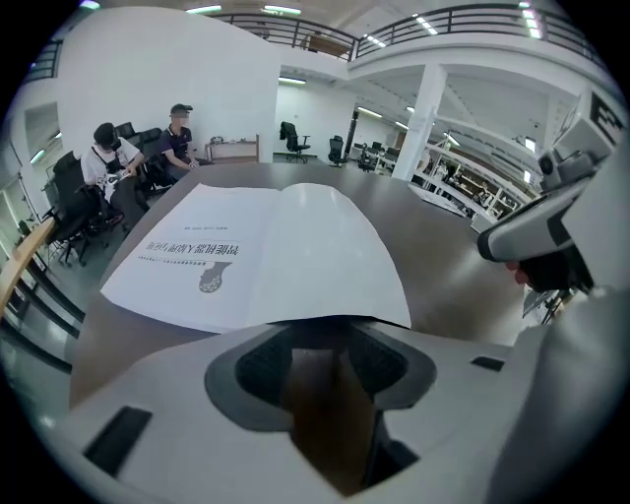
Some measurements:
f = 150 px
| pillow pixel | not visible |
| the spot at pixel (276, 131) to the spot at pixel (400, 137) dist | 5224 millimeters |
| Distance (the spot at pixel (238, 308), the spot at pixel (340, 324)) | 91 millimeters |
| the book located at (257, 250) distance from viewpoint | 158 millimeters |
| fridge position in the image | not in this picture |
